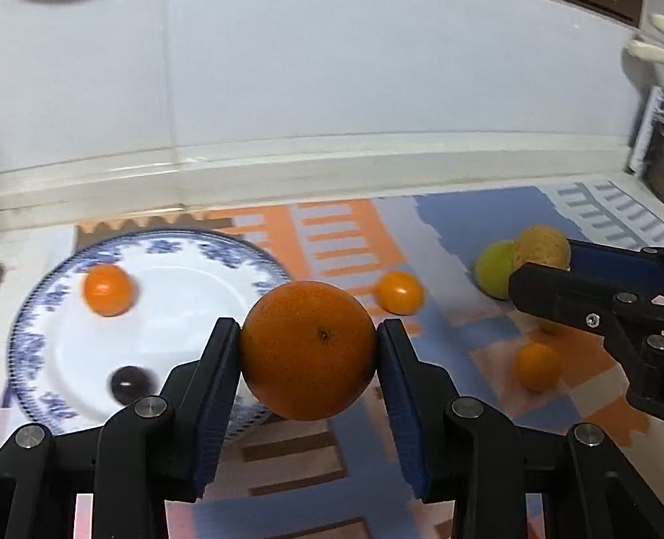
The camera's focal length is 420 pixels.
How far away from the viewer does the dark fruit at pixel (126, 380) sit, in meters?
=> 0.215 m
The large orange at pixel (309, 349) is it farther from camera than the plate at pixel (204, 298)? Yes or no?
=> no
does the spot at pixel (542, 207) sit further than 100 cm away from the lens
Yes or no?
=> no
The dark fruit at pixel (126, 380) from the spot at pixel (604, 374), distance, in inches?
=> 13.0 in
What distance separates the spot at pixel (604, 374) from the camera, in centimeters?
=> 26.7 cm
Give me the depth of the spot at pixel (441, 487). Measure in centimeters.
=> 6.9 cm
